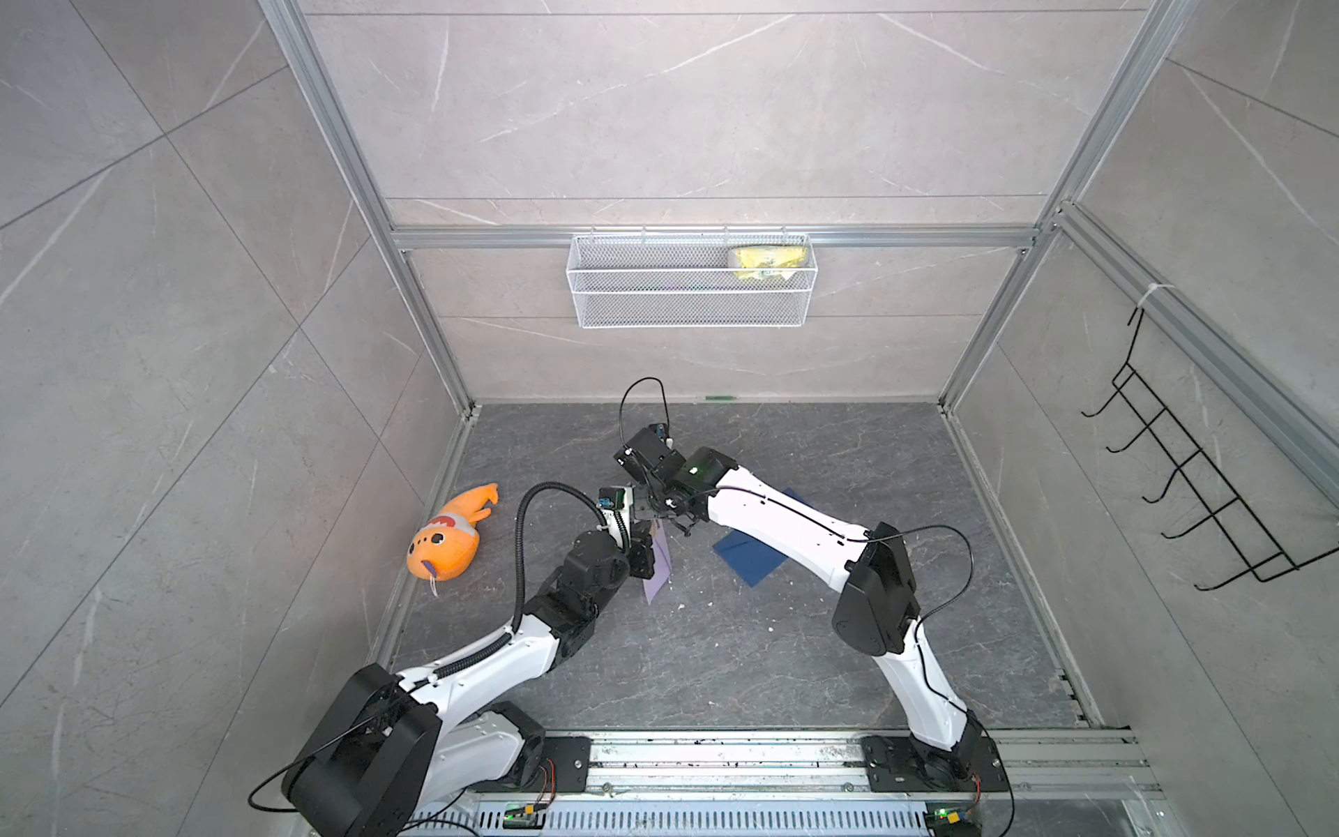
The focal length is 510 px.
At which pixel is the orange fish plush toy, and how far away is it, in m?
(443, 548), 0.883 m
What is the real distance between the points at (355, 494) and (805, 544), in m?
0.754
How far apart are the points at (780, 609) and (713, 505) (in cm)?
40.7
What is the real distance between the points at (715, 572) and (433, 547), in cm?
50.3
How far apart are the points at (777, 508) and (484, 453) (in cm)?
78.7
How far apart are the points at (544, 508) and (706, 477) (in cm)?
53.2
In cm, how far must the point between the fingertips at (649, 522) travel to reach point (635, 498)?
9.0
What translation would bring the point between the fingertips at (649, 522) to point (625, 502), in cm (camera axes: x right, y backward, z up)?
-2.9, 10.8, 4.6
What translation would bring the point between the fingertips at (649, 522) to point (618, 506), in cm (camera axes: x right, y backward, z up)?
-3.7, 12.2, 4.3
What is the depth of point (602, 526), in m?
0.723
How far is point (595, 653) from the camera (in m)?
0.860
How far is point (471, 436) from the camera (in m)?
1.196
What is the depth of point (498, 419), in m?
1.209
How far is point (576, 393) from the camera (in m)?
1.268
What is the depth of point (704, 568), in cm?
95.3
